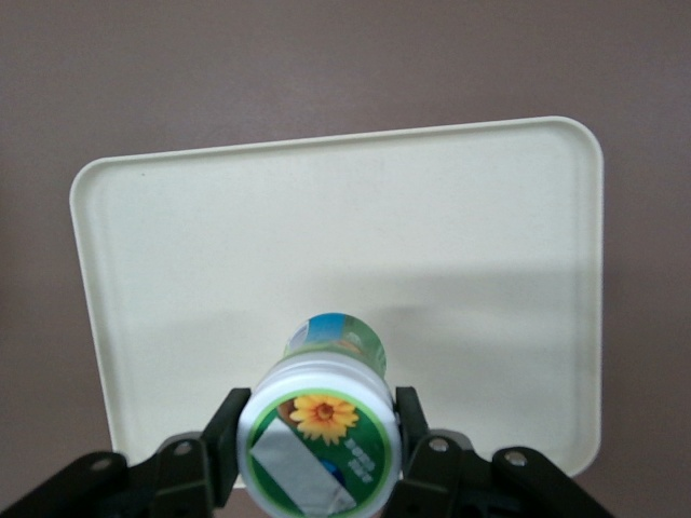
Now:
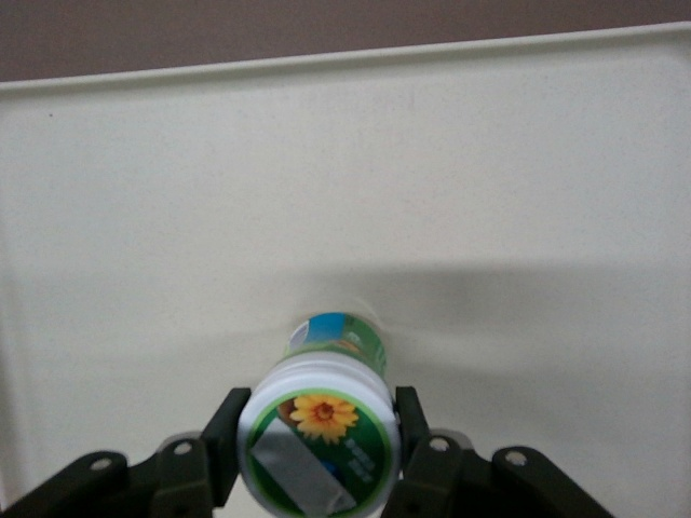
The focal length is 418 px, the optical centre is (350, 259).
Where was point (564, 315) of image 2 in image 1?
[487, 305]
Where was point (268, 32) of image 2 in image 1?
[287, 120]
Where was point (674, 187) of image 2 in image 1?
[556, 219]
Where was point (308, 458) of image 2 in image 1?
moved
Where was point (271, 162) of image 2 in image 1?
[290, 204]
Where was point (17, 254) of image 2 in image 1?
[119, 266]
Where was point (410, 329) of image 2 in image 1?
[384, 315]
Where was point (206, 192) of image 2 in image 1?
[247, 225]
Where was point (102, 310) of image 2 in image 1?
[176, 304]
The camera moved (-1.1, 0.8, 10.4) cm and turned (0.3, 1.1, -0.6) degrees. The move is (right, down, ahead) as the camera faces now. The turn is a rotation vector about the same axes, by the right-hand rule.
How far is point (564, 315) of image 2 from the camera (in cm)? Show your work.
Same point in image 1: (487, 305)
Lens distortion: small
Without the rotation = (487, 305) rotated by (-0.3, -1.1, 0.6) degrees = (478, 308)
Parallax in x = 478 - 564 = -86 px
Pixels from centre = 478 - 350 = 128 px
Depth = (focal length * move right - pixels from centre * move ahead) / parallax = (418 * (-1.1) - 128 * 10.4) / (-86) = (-459.8 - 1331.2) / (-86) = -1791 / (-86) = 20.8 cm
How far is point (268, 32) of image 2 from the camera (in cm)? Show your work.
Same point in image 1: (287, 120)
Lens distortion: small
Without the rotation = (287, 120) rotated by (-0.3, -1.1, 0.6) degrees = (280, 121)
Parallax in y = 121 - 32 = 89 px
Pixels from centre = 121 - 259 = -138 px
Depth = (focal length * move down - pixels from centre * move ahead) / parallax = (418 * 0.8 - (-138) * 10.4) / 89 = (334.4 - (-1435.2)) / 89 = 1769.6 / 89 = 19.9 cm
